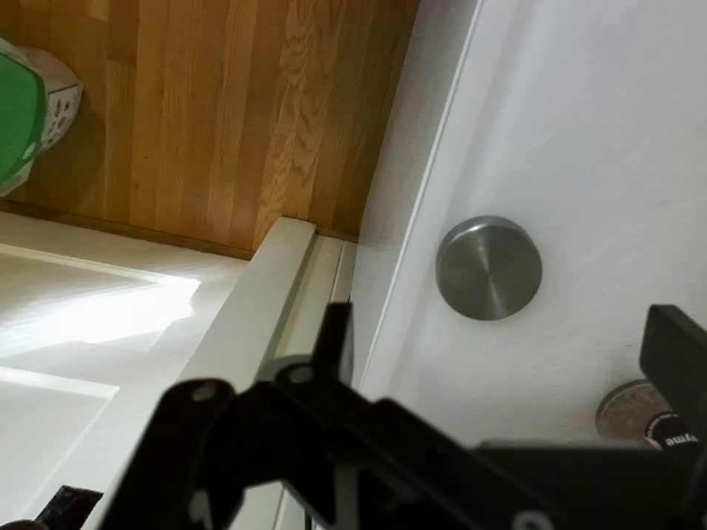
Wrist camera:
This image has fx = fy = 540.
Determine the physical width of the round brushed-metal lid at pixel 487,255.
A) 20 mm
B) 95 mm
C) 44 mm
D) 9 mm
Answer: C) 44 mm
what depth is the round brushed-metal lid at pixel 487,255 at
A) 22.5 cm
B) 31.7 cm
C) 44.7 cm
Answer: A) 22.5 cm
